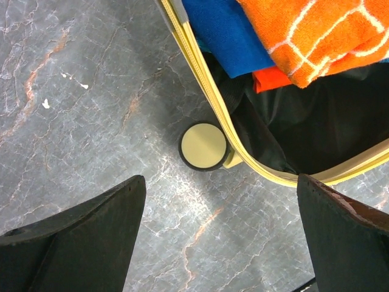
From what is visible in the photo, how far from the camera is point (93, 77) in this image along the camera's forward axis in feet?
1.020

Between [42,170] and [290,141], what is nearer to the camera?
[290,141]

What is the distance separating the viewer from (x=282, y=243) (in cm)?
35.0

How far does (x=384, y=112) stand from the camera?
0.256m

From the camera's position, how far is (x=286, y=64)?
0.223 m

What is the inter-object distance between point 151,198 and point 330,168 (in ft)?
0.695

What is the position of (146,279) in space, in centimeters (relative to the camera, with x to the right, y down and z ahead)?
(-6.3, 17.6, 35.3)

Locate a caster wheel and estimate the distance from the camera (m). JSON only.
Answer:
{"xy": [203, 146], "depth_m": 0.272}

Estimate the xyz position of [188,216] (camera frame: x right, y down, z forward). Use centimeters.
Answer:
(-0.7, 9.1, 34.0)

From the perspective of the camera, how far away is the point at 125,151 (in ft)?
1.066

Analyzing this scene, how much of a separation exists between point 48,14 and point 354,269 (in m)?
0.353

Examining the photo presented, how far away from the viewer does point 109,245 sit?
0.106 meters

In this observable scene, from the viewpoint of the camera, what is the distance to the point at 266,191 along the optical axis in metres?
0.337

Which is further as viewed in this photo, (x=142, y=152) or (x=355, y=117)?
(x=142, y=152)

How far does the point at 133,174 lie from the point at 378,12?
301mm

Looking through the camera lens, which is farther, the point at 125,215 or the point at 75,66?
the point at 75,66

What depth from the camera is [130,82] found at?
0.312m

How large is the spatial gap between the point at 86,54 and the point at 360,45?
283 mm
